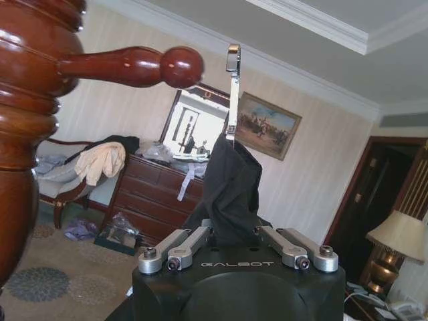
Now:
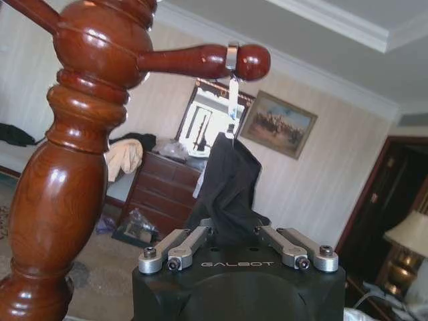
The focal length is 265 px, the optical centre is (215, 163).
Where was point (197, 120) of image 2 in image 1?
[183, 121]
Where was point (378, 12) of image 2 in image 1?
[358, 15]
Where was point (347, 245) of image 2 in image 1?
[332, 245]
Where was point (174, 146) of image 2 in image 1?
[158, 148]
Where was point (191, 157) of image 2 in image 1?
[176, 159]
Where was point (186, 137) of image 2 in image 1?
[173, 139]
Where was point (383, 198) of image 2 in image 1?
[366, 198]
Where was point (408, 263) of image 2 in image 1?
[390, 262]
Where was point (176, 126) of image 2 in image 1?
[161, 128]
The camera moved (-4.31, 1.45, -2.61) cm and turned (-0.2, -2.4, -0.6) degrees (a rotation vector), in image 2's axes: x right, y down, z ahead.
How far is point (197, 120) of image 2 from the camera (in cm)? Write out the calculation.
In image 1: (183, 121)
Lens distortion: small
Without the rotation = (183, 121) rotated by (0.2, 2.4, 0.6) degrees = (195, 120)
Parallax in x = 195 - 197 = -2 px, too small to triangulate
Depth by eye ~ 318.8 cm
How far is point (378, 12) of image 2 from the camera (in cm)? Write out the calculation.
In image 1: (358, 15)
Lens distortion: small
Without the rotation = (358, 15) rotated by (0.2, 2.4, 0.6) degrees = (375, 12)
Parallax in x = 375 - 378 = -3 px, too small to triangulate
Depth by eye ~ 200.5 cm
